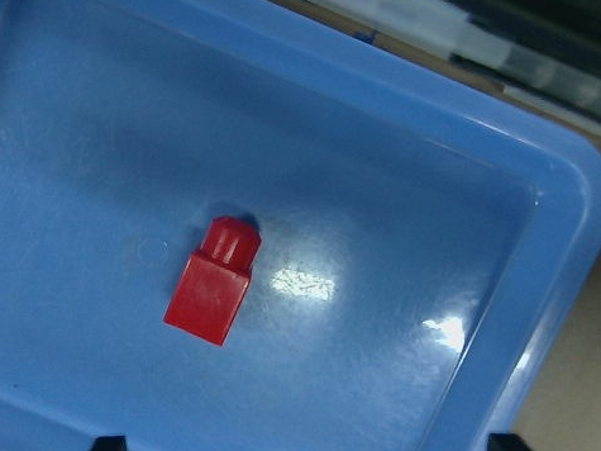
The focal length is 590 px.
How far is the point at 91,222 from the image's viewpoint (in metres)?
0.297

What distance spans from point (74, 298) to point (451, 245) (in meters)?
0.199

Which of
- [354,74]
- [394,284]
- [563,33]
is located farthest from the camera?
[394,284]

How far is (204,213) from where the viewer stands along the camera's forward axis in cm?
29.9

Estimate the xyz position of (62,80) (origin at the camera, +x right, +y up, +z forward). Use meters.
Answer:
(-0.119, 0.072, 0.286)

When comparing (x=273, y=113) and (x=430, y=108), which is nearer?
(x=430, y=108)

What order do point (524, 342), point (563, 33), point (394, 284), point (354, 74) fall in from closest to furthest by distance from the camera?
1. point (563, 33)
2. point (354, 74)
3. point (524, 342)
4. point (394, 284)

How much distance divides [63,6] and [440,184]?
0.207 meters

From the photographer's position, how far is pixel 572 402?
0.321 metres

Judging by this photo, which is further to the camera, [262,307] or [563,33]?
[262,307]

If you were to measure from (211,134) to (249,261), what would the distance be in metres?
0.067

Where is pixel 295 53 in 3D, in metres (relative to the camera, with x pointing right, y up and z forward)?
(-0.002, 0.079, 0.269)

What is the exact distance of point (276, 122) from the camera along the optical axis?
0.963 ft

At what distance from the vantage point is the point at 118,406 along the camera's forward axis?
312 mm

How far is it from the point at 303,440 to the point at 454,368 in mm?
91

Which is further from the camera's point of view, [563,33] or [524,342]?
[524,342]

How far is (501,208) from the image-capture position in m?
0.305

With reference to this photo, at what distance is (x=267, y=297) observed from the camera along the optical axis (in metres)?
0.307

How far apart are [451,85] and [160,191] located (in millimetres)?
149

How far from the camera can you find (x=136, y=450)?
31.6 centimetres

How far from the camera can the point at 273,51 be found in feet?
0.904

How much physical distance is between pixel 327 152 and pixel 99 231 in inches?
4.88

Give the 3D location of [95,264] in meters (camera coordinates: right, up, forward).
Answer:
(-0.107, -0.020, 0.300)
